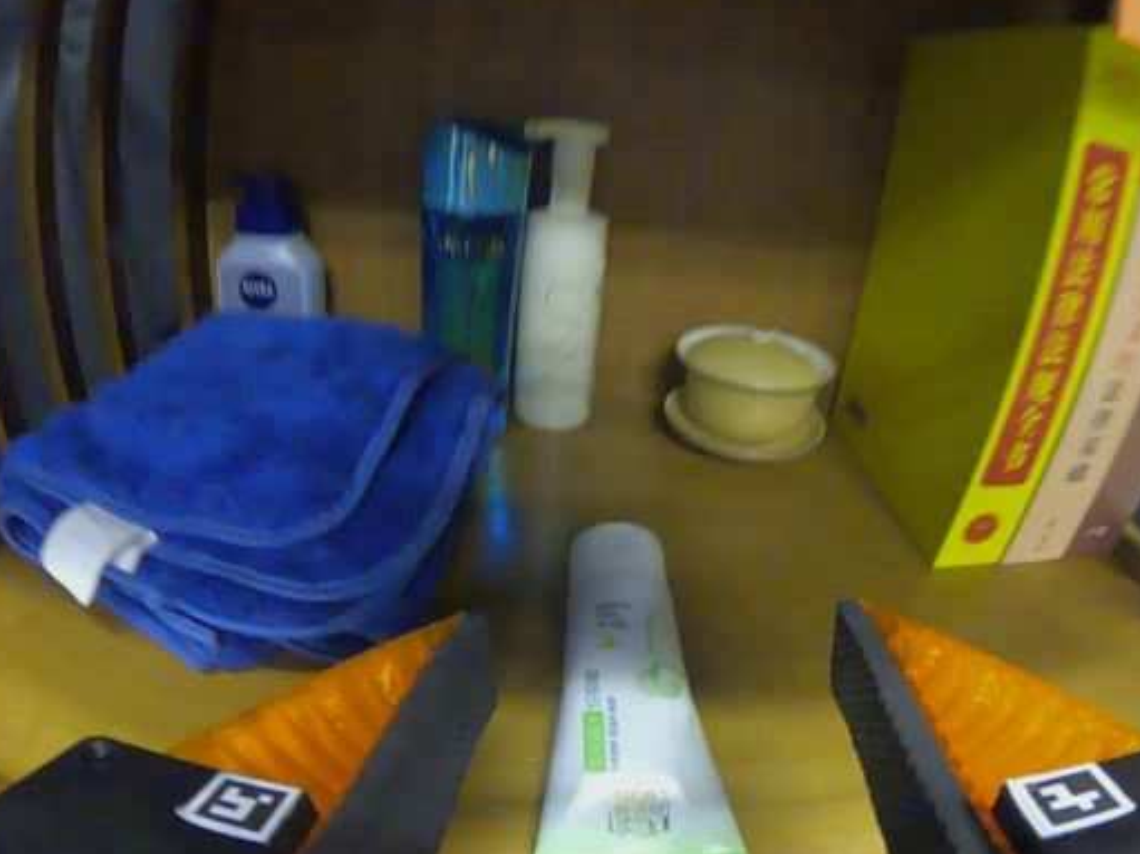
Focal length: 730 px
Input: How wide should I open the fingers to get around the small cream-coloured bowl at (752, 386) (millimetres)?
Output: Roughly 69 millimetres.
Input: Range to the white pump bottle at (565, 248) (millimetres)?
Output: Maybe 384 millimetres.
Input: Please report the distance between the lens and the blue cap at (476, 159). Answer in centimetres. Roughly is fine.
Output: The camera is 34 centimetres from the blue cap at (476, 159).
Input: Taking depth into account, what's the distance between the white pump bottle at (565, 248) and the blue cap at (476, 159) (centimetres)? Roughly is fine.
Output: About 8 centimetres apart.
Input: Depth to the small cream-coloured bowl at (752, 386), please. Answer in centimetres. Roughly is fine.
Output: About 38 centimetres from the camera.
